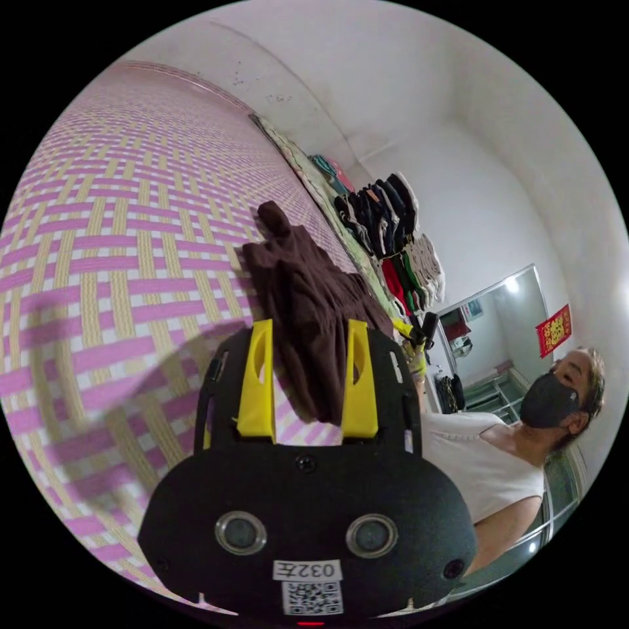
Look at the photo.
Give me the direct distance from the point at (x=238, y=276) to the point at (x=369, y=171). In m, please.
Just about 2.506 m.
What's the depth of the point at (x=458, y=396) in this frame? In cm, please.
I'd say 157.7 cm.
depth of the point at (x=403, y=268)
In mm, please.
That's 881 mm.
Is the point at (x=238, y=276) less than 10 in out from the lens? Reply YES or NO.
YES
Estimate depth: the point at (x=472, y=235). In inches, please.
Estimated at 59.7 in.
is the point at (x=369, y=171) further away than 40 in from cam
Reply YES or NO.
YES
